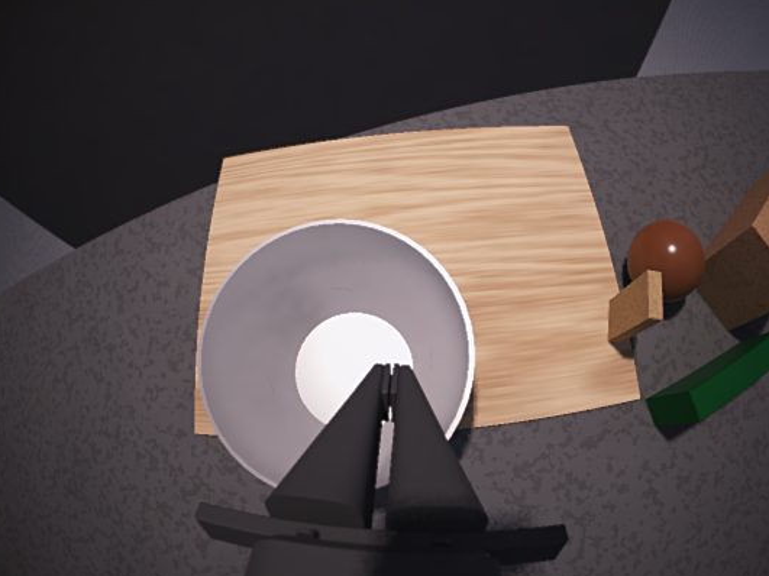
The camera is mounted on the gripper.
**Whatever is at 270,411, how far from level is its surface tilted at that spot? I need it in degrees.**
roughly 60°

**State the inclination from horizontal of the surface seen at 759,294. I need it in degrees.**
roughly 90°

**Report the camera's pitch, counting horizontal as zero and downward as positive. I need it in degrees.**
roughly 69°

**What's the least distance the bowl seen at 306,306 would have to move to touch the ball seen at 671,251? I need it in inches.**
roughly 5.0 in

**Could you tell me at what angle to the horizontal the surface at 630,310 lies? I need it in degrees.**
roughly 90°

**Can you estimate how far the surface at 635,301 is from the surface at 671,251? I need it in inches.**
roughly 1.6 in

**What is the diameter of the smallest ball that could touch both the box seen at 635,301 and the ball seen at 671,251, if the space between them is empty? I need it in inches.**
roughly 0.3 in

